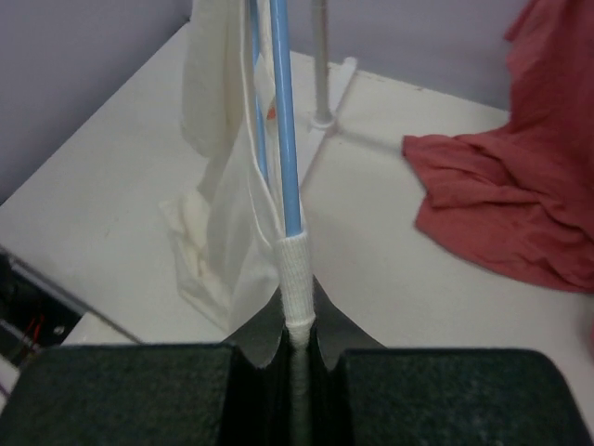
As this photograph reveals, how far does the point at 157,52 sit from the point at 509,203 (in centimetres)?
89.5

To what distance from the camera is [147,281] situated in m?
0.630

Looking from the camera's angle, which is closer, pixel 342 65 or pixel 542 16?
pixel 542 16

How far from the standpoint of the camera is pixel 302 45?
87.2 cm

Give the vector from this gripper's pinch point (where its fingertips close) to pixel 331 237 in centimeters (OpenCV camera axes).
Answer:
(4.9, -0.3, 48.4)

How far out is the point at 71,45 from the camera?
31.13 inches

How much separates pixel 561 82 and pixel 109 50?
0.943 m

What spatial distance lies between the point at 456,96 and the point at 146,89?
2.337 feet

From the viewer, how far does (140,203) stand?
0.711m

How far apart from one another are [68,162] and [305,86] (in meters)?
0.546

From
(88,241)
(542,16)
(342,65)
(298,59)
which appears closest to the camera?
(542,16)

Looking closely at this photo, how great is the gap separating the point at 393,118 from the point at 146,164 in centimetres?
51.9

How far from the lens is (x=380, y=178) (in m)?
0.679

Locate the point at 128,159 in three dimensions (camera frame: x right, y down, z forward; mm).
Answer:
(-373, -147, 769)

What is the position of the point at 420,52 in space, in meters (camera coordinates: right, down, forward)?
(0.239, -0.361, 0.743)

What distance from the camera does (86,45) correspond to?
0.819 metres

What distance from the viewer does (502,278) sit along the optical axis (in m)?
0.567

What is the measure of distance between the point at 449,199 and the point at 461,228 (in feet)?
0.170

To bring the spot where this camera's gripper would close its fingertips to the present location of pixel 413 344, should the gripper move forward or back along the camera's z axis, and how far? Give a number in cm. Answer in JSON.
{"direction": "forward", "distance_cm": 38.7}

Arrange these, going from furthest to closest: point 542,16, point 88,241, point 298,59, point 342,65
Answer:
point 298,59
point 342,65
point 88,241
point 542,16

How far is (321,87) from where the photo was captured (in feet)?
2.148

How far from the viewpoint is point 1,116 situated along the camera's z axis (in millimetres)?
726

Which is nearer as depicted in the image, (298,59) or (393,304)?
(393,304)

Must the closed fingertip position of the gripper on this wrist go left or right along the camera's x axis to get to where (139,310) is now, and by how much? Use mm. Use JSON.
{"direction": "left", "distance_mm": 274}

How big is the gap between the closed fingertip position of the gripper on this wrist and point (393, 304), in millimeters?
452

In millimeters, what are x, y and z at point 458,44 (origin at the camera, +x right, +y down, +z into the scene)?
(294, -352, 691)
